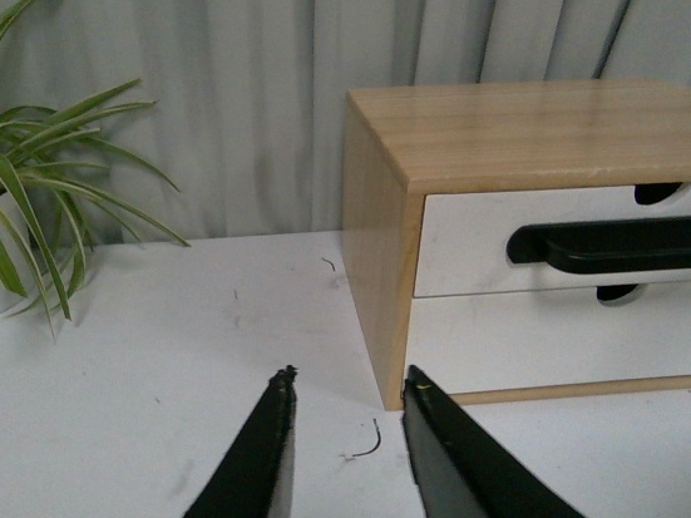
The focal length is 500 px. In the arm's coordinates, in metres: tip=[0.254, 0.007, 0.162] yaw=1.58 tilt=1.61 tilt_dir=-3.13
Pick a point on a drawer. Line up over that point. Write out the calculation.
Drawer: at (465, 241)
Where the gripper would land: below the picture
Offset right in the picture ~ 0.110 m
Offset up in the picture ~ 0.219 m
Picture right, in the arm's axes = (cos(yaw), sin(yaw)) = (cos(1.58), sin(1.58)) = (-0.009, 1.000)
Picture up, in the arm's axes = (-sin(yaw), cos(yaw)) = (-1.000, -0.009)
Move = offset right * picture right + offset up * picture up = 0.110 * (-0.009, 1.000) + 0.219 * (-1.000, -0.009) = (-0.220, 0.108) m
Target = tip + move = (0.254, 0.007) + (-0.220, 0.108) = (0.034, 0.115) m
Length of the move = sqrt((-0.220)**2 + 0.108**2) = 0.245 m
Already lined up (within 0.02 m)? 0.245 >= 0.02, so no
